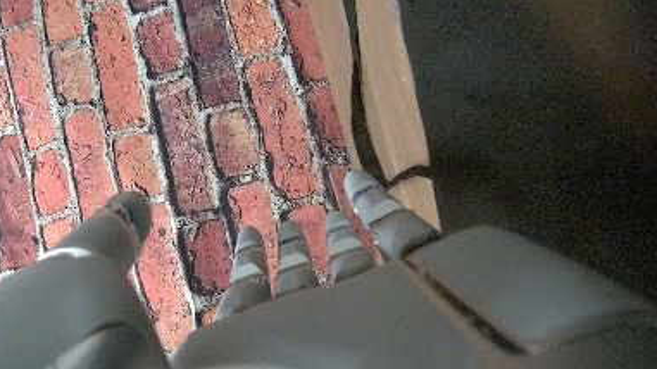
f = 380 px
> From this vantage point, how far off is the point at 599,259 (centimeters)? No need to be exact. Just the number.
14
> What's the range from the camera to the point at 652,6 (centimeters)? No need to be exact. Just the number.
12
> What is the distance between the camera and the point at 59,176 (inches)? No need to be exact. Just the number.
19
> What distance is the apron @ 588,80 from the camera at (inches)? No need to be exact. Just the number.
5
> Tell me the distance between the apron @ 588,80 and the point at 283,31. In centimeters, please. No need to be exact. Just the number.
46
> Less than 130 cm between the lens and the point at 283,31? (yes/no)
Yes.
